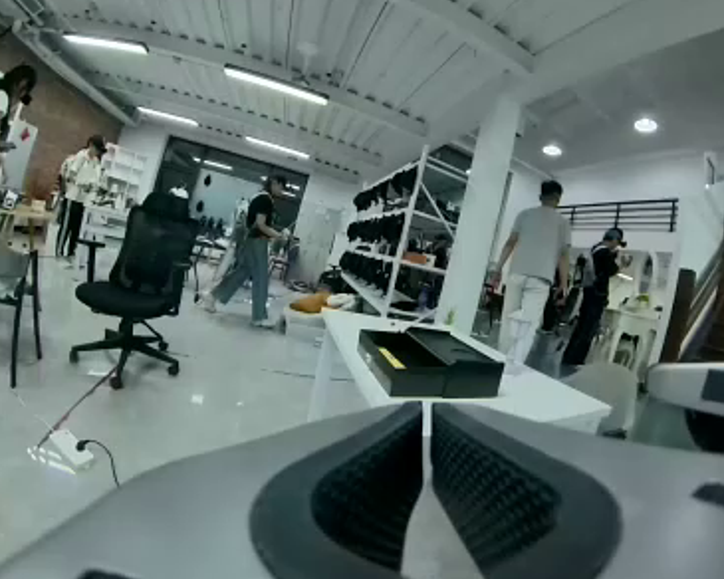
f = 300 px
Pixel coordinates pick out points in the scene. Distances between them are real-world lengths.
The estimated distance from the point at (x=318, y=84) to the point at (x=338, y=6) is 1.41 m.
In the depth comparison of the point at (x=318, y=84) and the point at (x=385, y=145), the closer one is the point at (x=318, y=84).
The point at (x=393, y=145) and the point at (x=179, y=34) are 3.63 m apart.
